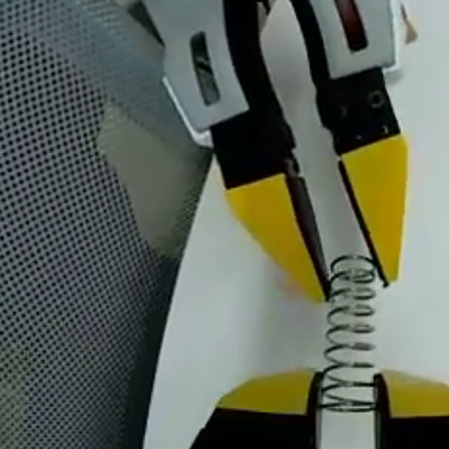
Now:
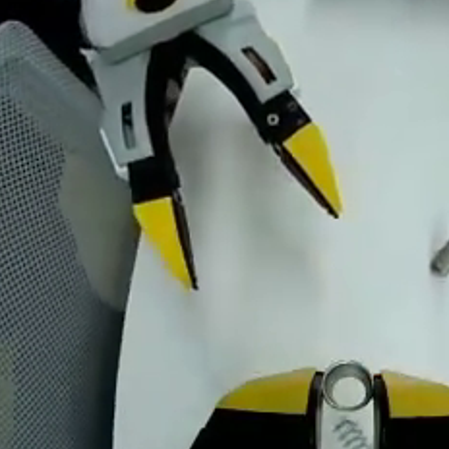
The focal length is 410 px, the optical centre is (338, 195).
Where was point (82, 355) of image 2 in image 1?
[116, 350]
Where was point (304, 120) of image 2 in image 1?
moved
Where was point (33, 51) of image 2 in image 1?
out of view
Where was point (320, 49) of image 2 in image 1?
out of view
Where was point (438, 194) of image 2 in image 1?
out of view
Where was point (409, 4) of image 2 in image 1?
out of view
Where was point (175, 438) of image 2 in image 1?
out of view
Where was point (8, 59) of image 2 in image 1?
out of view
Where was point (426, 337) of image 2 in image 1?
out of view
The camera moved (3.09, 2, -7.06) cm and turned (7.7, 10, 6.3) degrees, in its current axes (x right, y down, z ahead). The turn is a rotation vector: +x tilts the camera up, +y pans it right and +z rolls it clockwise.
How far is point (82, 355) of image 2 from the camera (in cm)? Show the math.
Match in image 1: (116, 350)
Lens distortion: too large to triangulate
Depth by eye ≈ 24.1 cm
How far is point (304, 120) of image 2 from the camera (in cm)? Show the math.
Match in image 1: it moved, so can't triangulate
Depth by eye ≈ 22.0 cm
